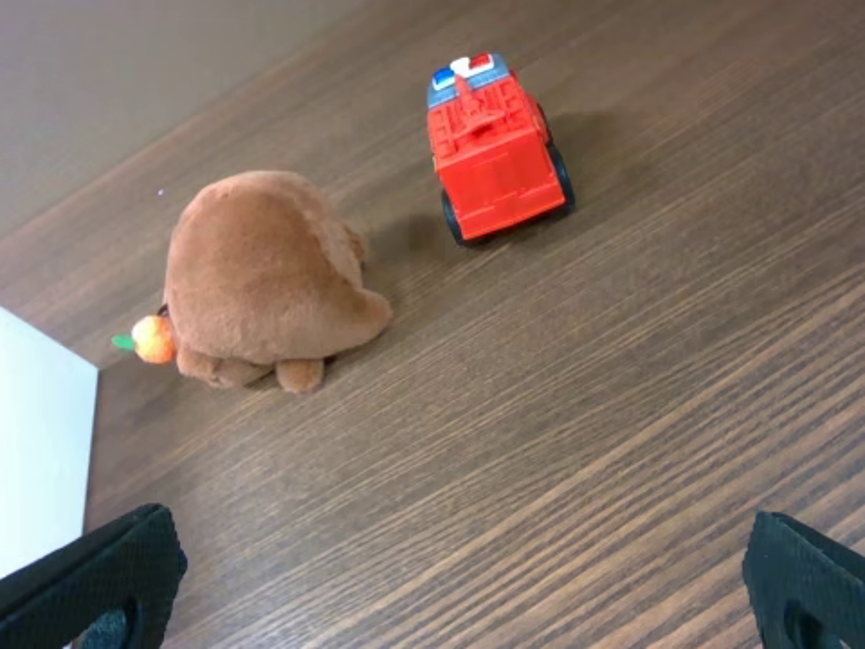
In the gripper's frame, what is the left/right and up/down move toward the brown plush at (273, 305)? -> Shift 8.3 centimetres left and 2.7 centimetres down.
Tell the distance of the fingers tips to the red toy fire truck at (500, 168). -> 18.8 centimetres, roughly.
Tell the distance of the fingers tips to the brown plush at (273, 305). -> 18.3 centimetres, roughly.
